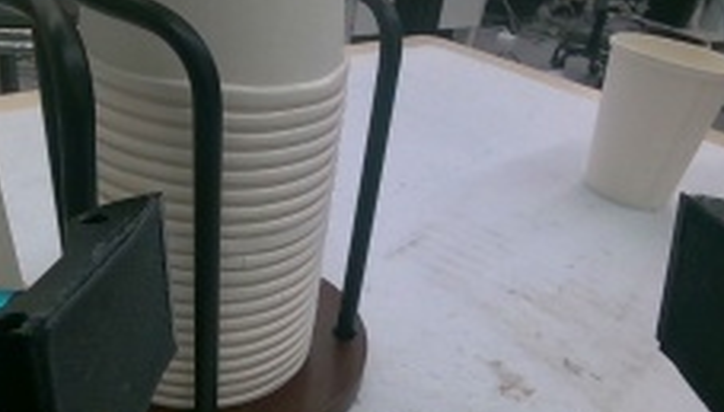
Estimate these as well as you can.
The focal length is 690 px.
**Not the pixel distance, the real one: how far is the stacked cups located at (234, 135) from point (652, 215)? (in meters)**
0.325

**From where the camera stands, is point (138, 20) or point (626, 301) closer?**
point (138, 20)

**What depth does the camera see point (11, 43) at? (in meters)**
1.015

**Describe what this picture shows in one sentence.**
A stack of pale paper cups sits in a holder with dark metal rods and a brown base, with another cup standing apart on a marked white table and black gripper fingers at the edges.

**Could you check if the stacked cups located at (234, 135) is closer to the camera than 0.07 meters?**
No

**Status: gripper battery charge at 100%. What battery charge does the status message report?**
The gripper battery charge is reported as 100%.

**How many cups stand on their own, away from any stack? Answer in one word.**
One

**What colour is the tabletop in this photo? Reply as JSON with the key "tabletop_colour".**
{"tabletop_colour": "white"}

